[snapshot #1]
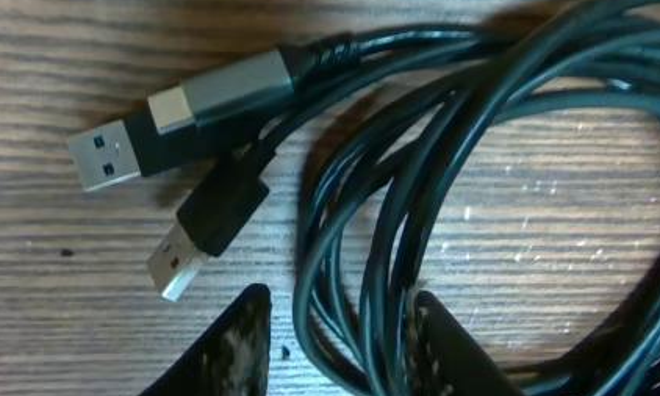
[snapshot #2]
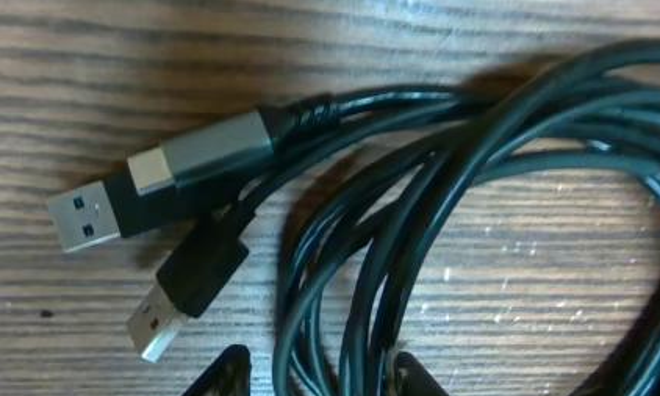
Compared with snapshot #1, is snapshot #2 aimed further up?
yes
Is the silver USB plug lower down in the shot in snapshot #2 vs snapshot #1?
yes
